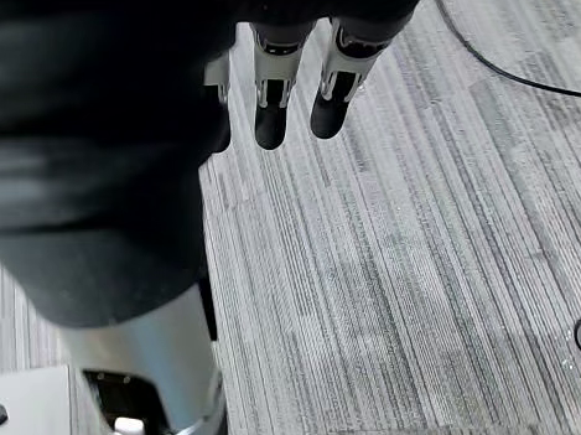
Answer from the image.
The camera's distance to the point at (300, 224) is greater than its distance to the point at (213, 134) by 66 cm.
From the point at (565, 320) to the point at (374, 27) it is 58 cm.
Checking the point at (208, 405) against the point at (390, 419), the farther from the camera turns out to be the point at (390, 419).
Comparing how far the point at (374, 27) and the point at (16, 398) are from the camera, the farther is the point at (16, 398).
